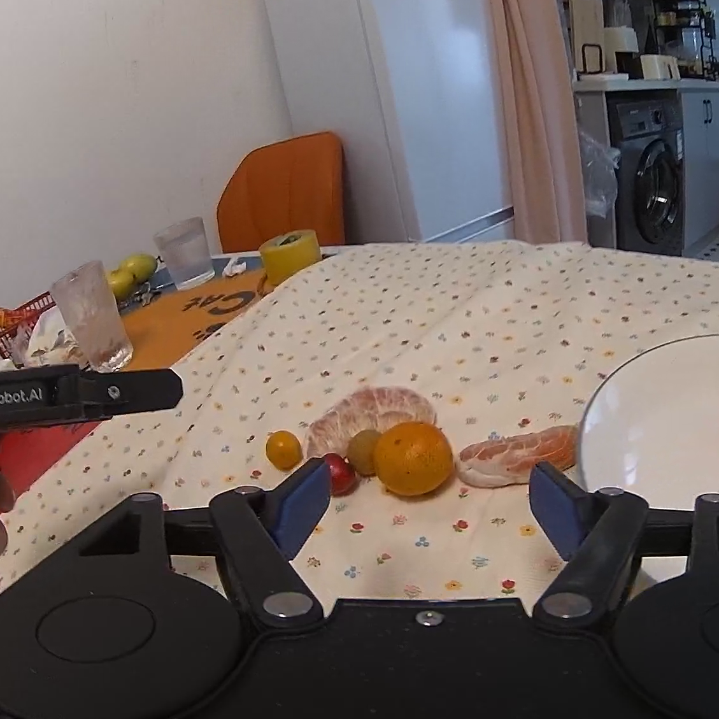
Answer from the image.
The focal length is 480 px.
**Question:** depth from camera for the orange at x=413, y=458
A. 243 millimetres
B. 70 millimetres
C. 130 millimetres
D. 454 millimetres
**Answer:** A.

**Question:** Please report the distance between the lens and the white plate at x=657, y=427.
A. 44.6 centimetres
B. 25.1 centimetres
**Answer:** B.

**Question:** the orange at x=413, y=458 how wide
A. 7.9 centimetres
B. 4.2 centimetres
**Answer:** B.

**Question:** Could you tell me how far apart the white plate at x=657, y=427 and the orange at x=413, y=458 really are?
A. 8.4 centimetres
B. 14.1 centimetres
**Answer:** B.

